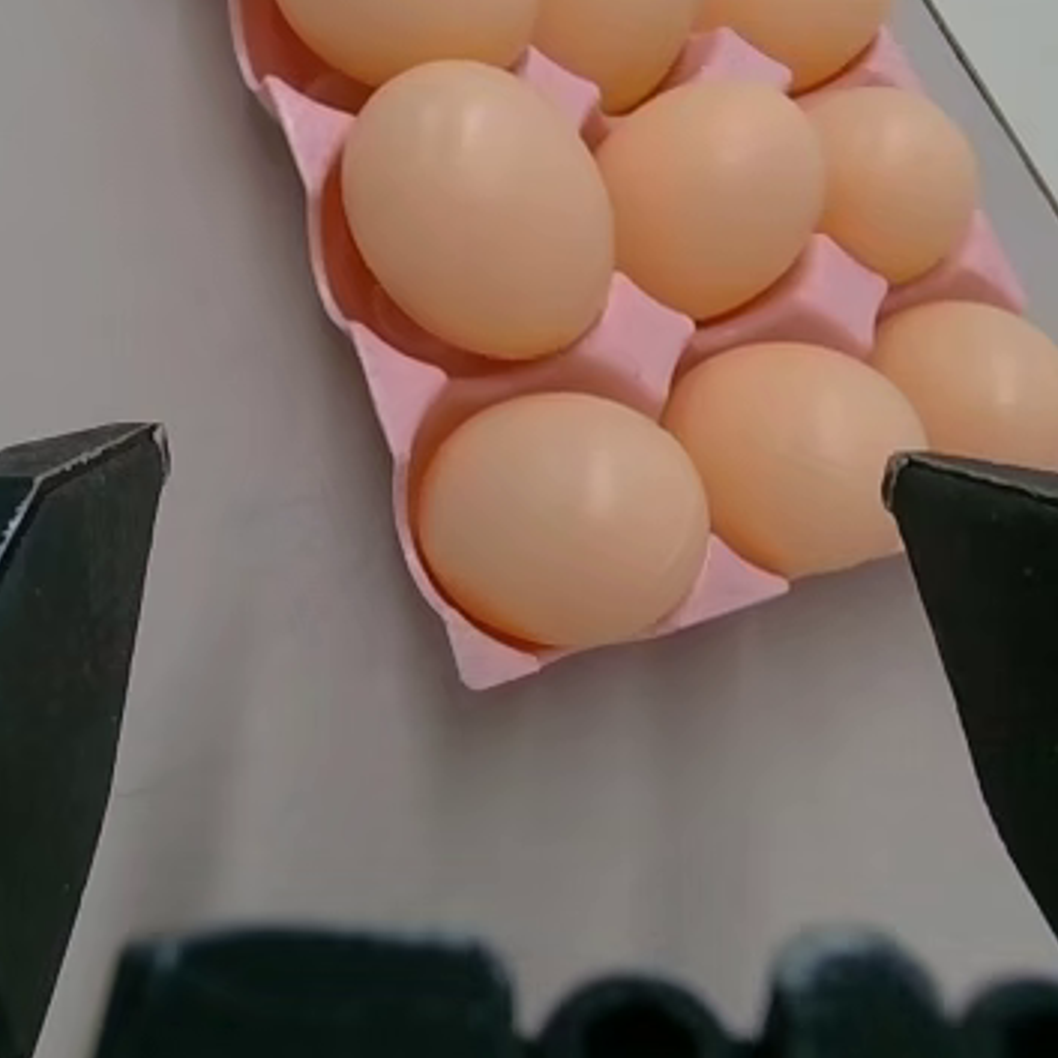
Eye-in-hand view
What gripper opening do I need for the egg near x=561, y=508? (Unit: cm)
About 4.3 cm, judging by the image.
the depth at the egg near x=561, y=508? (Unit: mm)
Roughly 170 mm from the viewpoint.
